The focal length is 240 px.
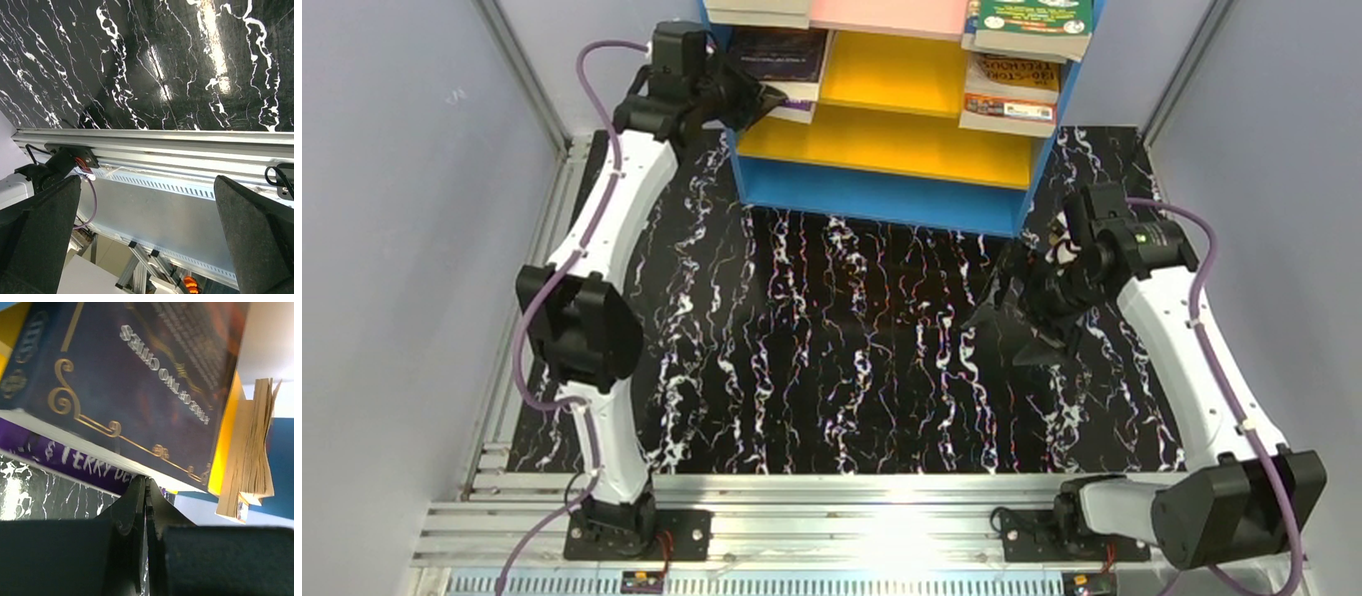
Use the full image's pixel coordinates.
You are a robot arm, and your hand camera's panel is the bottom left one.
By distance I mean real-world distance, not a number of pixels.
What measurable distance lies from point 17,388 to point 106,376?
3.1 cm

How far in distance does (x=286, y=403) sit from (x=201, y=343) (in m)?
0.496

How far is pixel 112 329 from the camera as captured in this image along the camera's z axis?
0.091m

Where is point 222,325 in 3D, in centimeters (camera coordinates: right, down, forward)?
(5.1, -8.4, 16.1)

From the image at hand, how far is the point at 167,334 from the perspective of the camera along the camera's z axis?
0.117 metres

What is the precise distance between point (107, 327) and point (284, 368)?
0.462 meters

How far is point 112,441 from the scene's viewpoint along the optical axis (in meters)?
0.096

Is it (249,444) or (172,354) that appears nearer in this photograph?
(172,354)

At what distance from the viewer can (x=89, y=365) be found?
8.4cm

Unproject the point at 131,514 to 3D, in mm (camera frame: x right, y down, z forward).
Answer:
(-6, 24, 86)

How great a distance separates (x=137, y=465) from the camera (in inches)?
4.46

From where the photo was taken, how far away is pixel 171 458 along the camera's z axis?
0.422 ft

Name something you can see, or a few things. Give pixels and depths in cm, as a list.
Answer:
- purple book (43, 449): 9.7 cm
- dark gold-ornamented book (135, 382): 10.3 cm

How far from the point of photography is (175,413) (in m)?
0.128

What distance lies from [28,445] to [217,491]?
318 millimetres

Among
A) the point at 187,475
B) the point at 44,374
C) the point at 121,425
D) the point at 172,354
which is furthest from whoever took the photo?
the point at 187,475

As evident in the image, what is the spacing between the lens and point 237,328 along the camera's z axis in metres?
0.180

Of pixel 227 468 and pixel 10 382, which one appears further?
pixel 227 468
